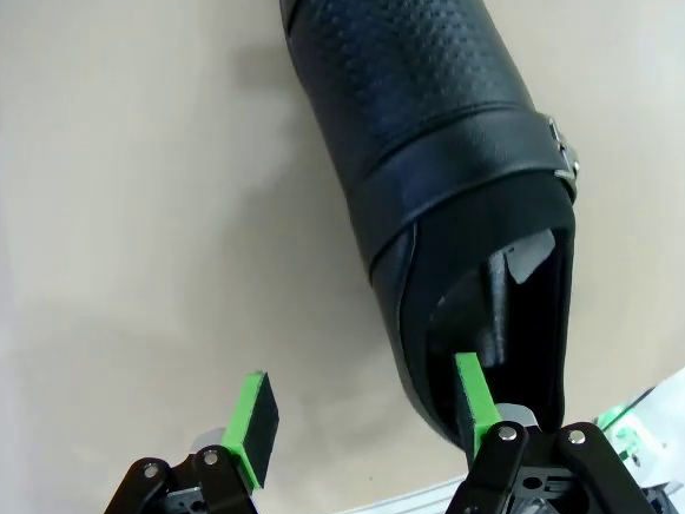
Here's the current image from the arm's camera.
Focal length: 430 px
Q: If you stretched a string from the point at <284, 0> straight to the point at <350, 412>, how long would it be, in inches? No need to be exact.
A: 9
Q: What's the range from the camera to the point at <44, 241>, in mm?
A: 184
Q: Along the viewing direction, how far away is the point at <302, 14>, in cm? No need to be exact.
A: 14
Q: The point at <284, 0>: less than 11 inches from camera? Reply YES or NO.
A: YES.
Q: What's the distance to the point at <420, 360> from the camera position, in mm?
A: 133
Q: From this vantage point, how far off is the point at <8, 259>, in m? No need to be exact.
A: 0.18
